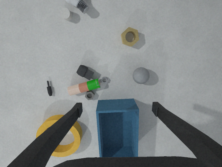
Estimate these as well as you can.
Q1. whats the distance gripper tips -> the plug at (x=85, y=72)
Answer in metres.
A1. 0.125 m

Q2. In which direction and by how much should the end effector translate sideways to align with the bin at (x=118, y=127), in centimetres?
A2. 1.1 cm right

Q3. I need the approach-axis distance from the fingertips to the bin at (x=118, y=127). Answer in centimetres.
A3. 11.9 cm

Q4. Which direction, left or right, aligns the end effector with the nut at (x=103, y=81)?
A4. left

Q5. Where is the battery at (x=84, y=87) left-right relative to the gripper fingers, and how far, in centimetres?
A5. 6.5 cm left

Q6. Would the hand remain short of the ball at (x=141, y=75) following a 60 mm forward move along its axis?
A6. yes

